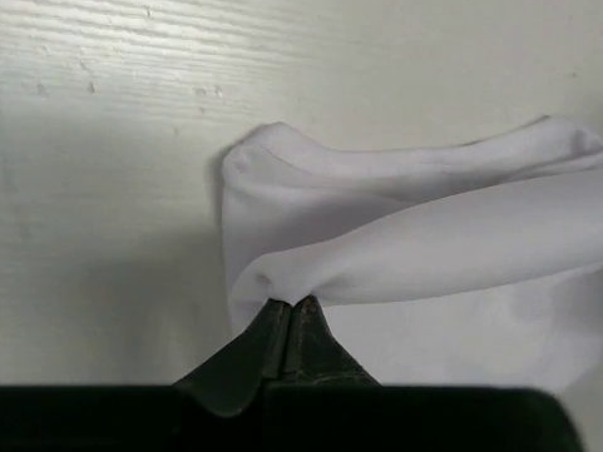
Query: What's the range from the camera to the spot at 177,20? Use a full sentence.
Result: The distance between the lens and the spot at 177,20 is 19.7 centimeters.
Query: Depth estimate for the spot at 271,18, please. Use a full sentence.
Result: In camera coordinates, the spot at 271,18 has a depth of 21.1 centimeters.
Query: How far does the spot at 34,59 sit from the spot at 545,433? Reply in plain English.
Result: Straight-line distance, the spot at 545,433 to the spot at 34,59: 20.3 centimeters.
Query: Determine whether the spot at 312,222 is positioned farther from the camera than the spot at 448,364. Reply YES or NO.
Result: NO.
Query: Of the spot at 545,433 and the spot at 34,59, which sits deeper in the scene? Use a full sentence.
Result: Measured from the camera, the farther of the spot at 545,433 and the spot at 34,59 is the spot at 34,59.
